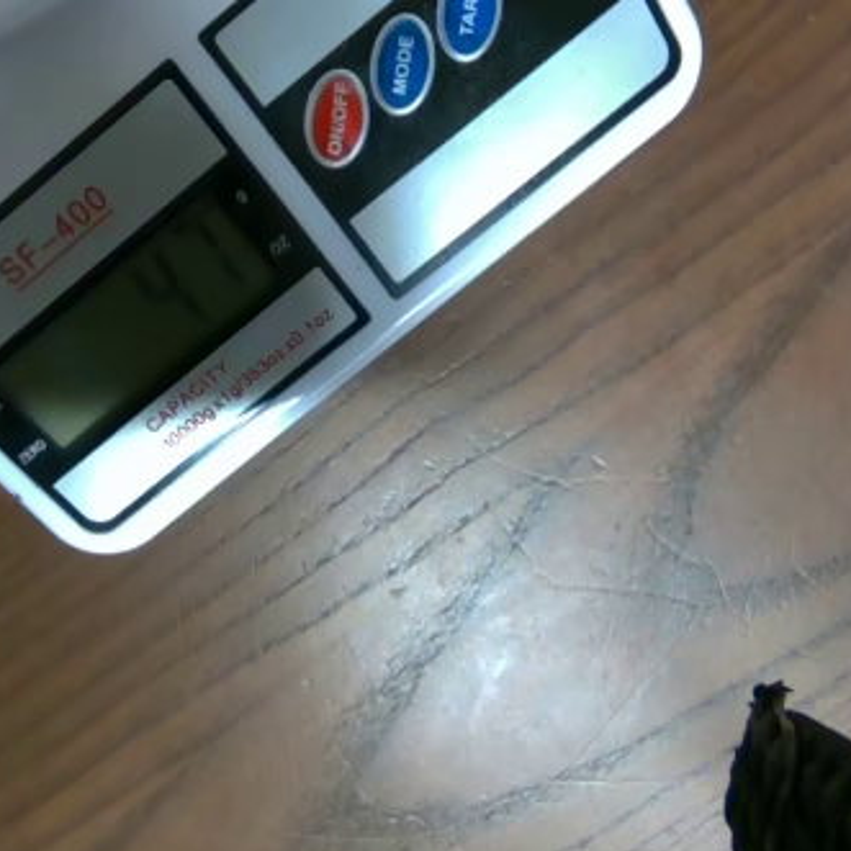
Length of the display at x=178, y=294 (longest side)? -> Around 5.1 cm long.
Measure the width of the display at x=178, y=294 from the image. -> My estimate is 2.1 cm.
How far away from the viewer does the scale at x=122, y=214 sit? -> Maybe 14.2 cm.
What's the z-distance of the display at x=178, y=294 from the camera? -> That's 14.8 cm.
